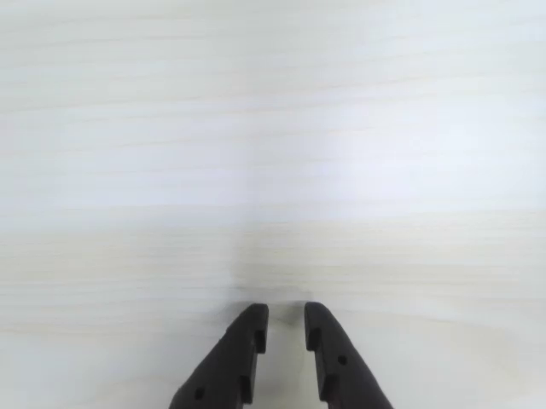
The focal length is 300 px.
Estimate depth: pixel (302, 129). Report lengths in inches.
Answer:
Maybe 4.8 inches.
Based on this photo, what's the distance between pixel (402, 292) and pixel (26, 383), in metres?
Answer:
Somewhere around 0.172 metres.
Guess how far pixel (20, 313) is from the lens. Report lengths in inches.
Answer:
About 5.3 inches from the camera.
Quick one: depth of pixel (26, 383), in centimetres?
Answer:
Its depth is about 13.6 centimetres.
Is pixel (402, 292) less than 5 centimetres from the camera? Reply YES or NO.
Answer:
NO
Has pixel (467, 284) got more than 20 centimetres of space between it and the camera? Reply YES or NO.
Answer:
NO
